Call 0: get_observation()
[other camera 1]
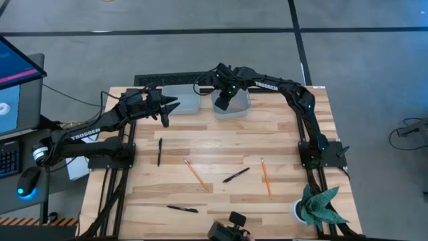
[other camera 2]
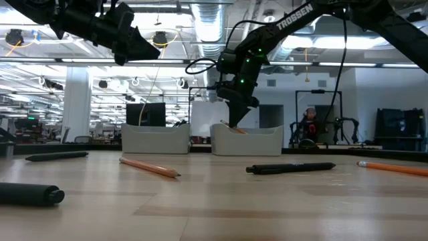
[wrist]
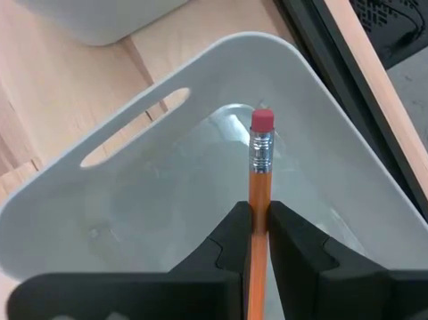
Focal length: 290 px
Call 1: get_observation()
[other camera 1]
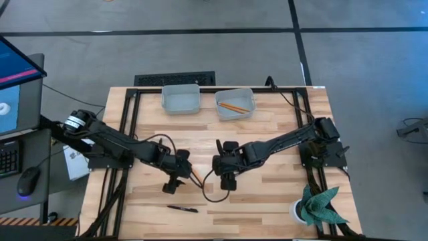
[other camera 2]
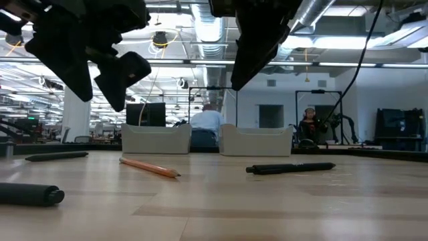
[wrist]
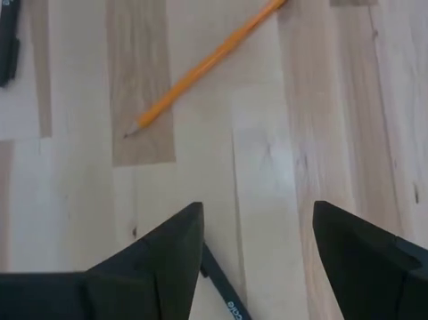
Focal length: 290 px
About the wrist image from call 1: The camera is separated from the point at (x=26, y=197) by 215 mm.
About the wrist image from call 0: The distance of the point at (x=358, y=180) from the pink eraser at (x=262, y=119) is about 82 mm.
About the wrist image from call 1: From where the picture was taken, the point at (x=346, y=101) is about 218 mm away.
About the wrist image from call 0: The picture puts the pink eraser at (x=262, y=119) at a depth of 89 mm.
